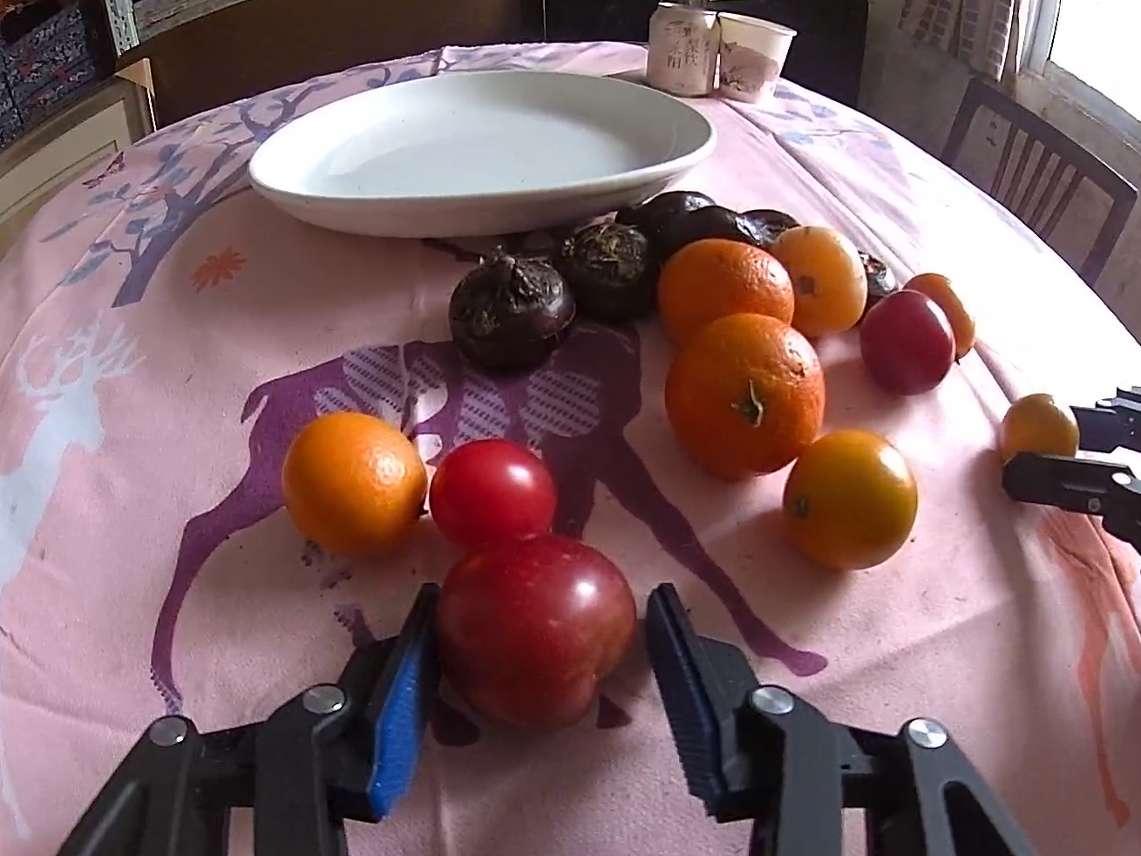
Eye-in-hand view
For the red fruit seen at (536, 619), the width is 36 millimetres.
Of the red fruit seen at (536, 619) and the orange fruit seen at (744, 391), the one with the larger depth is the orange fruit.
